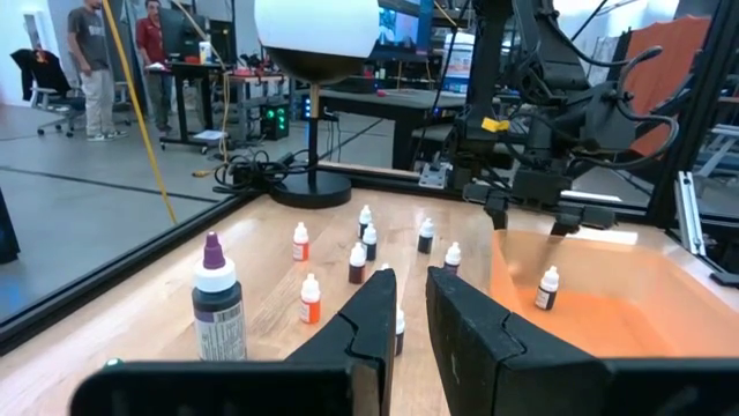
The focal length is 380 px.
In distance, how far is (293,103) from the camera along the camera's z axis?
5.236 m

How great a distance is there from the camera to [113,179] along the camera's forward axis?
3329 mm

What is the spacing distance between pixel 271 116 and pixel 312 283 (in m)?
4.637

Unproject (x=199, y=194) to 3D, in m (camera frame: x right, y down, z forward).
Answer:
(-1.448, -0.146, 3.106)

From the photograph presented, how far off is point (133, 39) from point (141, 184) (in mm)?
1849

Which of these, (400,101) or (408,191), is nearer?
(408,191)

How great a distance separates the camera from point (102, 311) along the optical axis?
0.359m

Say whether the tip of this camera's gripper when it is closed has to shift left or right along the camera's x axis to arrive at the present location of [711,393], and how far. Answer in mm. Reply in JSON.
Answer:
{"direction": "right", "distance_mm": 22}

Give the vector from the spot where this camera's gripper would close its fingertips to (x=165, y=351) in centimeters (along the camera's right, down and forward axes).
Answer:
(-18.7, 10.0, 20.7)

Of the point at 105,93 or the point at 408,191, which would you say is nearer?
the point at 408,191

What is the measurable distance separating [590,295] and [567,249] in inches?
2.59

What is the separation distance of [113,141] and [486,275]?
5462 mm

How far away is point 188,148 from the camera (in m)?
4.565

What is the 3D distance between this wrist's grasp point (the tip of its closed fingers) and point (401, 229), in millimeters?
485

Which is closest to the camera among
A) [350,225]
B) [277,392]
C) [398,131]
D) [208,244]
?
[277,392]

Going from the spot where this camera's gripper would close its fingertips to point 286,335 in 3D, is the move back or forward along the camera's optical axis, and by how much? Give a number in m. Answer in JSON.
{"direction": "forward", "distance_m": 0.235}

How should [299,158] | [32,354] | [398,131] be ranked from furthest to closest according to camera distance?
[398,131] → [299,158] → [32,354]

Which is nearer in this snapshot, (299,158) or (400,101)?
(299,158)

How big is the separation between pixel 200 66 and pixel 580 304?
14.207ft

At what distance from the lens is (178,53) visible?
3.945 meters

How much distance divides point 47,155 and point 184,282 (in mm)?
4788

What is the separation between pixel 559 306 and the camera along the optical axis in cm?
41.7

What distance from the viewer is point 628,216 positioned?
69.2 cm

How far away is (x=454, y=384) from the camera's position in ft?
0.263

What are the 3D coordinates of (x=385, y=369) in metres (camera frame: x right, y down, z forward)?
(0.002, 0.027, 0.064)

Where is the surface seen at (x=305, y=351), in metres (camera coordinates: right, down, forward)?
(-0.011, 0.023, 0.061)

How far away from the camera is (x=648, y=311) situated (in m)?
0.406
